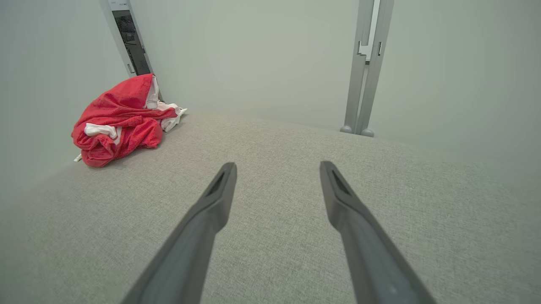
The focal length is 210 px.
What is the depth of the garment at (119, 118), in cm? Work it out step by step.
Actual size: about 11.6 cm
Edges: (103, 93), (138, 148)
Size in pixels = sqrt((138 - 103)^2 + (148 - 93)^2) = 65 px
Distance from the camera = focal length * actual size / size in pixels = 210 * 11.6 / 65 = 37.5 cm
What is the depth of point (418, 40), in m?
0.509
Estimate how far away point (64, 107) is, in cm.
66.4
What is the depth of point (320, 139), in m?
0.399
